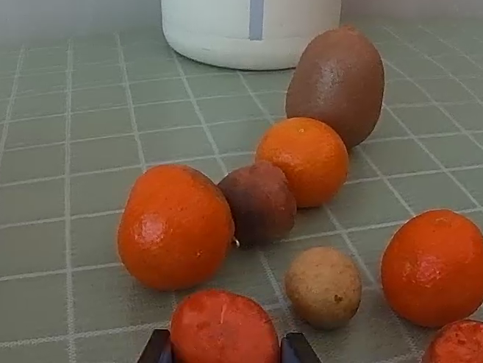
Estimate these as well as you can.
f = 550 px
- If this photo were flipped upside down, would the carrot chunk at <224, 351> appear below the small tan round fruit at <323, 289>?
- no
- If this photo were printed on thin paper and held up to a light, would the dark brown wrinkled fruit at <259, 204> look to the left or right of the fuzzy brown kiwi at <337, 86> when seen from the front?
- left
- Which direction should a lid resting on the carrot chunk at <224, 351> be shifted in the image to cover the fuzzy brown kiwi at <337, 86> instead, left or right?
- right
- If you crop this photo a little at a time from the top edge, which of the fuzzy brown kiwi at <337, 86> or the dark brown wrinkled fruit at <259, 204> gets cut off first?
- the fuzzy brown kiwi
- Suppose the carrot chunk at <224, 351> got nudged directly away from the small tan round fruit at <323, 289>. Would it move to the left or right in the image?
- left
